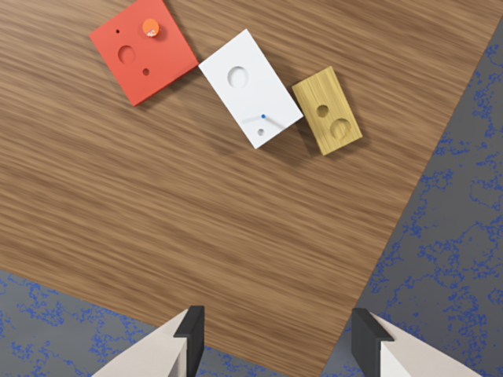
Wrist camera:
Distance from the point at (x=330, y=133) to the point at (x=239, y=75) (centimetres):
13
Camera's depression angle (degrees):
78
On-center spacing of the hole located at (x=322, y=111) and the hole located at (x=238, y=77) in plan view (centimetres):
10
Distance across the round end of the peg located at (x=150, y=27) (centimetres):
2
